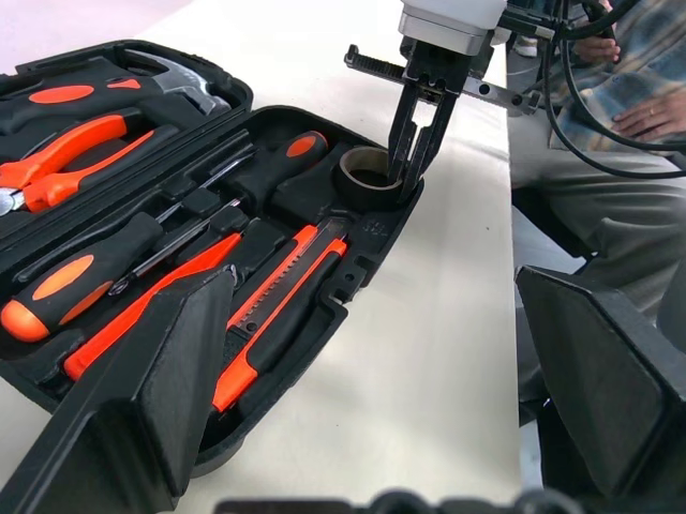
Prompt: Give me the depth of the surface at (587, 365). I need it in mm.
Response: Looks like 74 mm.

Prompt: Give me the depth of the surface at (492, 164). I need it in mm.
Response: Looks like 365 mm.

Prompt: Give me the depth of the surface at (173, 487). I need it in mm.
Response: Looks like 68 mm.

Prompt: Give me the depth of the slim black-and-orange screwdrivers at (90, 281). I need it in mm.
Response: Looks like 192 mm.

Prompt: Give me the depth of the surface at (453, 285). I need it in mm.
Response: Looks like 260 mm.

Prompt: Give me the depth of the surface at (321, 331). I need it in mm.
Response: Looks like 204 mm.

